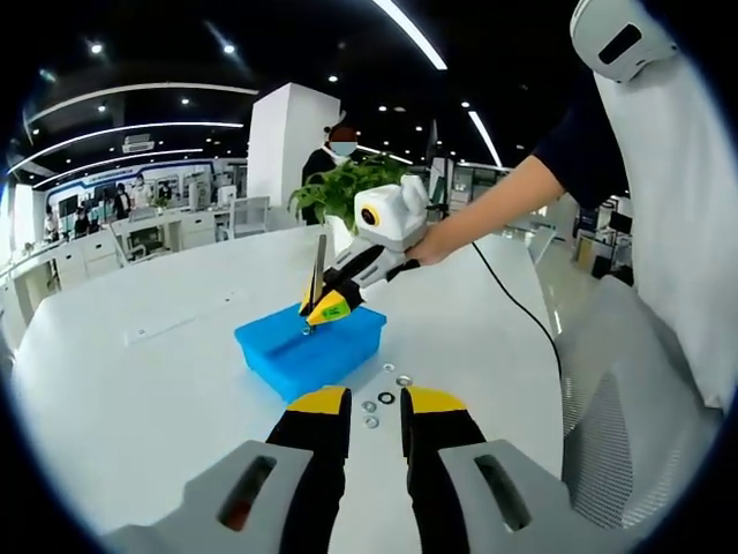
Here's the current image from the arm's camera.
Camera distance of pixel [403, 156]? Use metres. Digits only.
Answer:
5.30
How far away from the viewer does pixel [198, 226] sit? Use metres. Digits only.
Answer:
1.98
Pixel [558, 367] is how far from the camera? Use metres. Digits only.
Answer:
0.28
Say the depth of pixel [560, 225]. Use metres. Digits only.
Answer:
4.60
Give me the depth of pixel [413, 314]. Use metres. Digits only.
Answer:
0.44
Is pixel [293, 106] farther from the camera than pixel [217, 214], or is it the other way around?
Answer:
pixel [293, 106]
